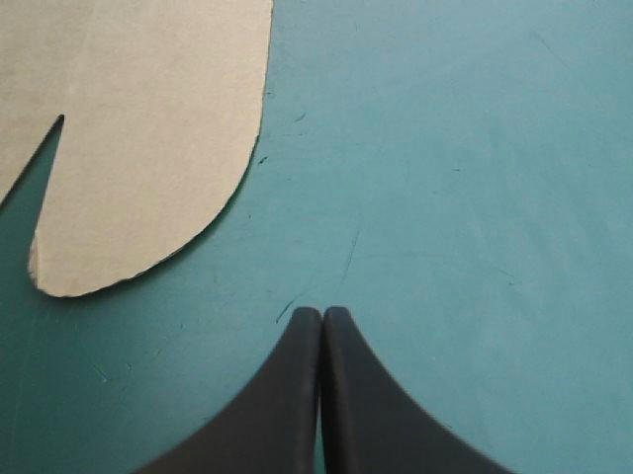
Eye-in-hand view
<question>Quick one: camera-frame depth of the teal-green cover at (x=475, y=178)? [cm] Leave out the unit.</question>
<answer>25.6</answer>
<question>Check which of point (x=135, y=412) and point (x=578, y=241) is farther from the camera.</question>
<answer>point (x=578, y=241)</answer>
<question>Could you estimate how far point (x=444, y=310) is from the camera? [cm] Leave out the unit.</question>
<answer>22.6</answer>
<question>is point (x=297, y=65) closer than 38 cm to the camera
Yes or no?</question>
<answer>Yes.</answer>
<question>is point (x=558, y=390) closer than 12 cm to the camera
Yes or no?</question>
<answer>No.</answer>
